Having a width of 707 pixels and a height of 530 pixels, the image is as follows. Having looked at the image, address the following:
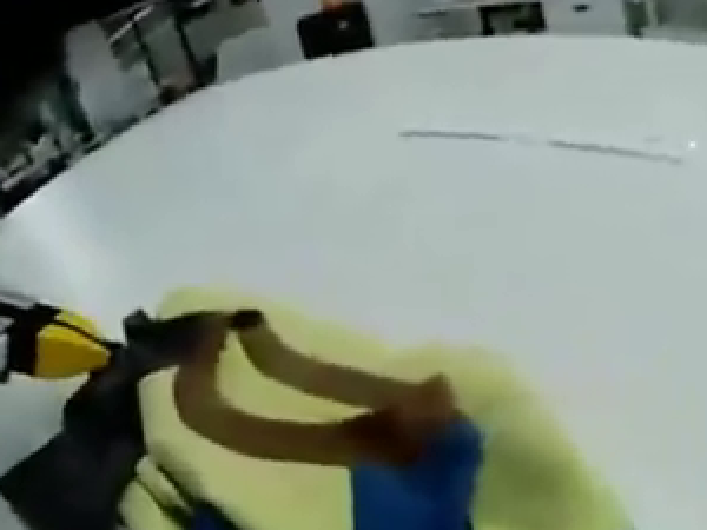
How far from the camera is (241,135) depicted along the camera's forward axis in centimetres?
75.6

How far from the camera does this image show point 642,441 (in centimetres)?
14.6

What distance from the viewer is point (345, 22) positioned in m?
2.52

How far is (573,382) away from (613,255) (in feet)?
0.32

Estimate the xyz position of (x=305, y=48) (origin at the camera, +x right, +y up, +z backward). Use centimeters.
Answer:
(-30.9, 124.7, -267.6)

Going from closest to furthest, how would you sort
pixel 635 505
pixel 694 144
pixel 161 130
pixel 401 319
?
1. pixel 635 505
2. pixel 401 319
3. pixel 694 144
4. pixel 161 130

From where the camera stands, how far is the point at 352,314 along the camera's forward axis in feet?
0.88

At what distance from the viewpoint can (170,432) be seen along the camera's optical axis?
188mm

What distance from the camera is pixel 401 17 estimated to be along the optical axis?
272.3 cm

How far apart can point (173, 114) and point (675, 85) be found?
1.34m

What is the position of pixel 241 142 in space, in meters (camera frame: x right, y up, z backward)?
(-0.167, 0.184, -0.717)

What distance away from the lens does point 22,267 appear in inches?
27.36

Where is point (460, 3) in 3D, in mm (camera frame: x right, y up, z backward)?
(493, 1407, -2351)

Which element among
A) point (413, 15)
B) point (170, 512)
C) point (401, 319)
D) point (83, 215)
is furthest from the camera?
point (413, 15)

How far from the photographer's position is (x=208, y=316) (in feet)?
0.85

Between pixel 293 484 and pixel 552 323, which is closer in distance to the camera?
pixel 293 484

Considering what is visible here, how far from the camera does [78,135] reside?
4.62 meters

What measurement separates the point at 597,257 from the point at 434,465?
0.17 meters

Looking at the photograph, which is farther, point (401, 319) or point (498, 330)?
point (401, 319)

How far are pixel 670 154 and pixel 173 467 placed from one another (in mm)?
391

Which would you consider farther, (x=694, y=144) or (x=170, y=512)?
(x=694, y=144)

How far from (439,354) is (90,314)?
0.36m

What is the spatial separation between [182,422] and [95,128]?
17.964ft
